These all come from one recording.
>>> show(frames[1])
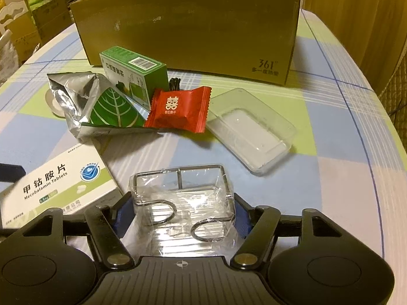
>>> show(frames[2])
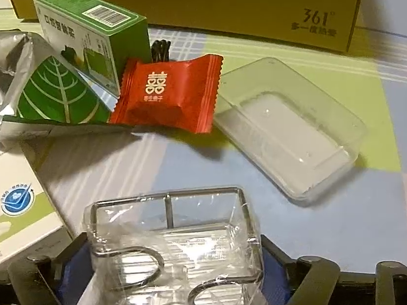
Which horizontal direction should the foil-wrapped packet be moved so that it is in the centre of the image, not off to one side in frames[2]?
right
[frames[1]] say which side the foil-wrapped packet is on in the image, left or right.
left
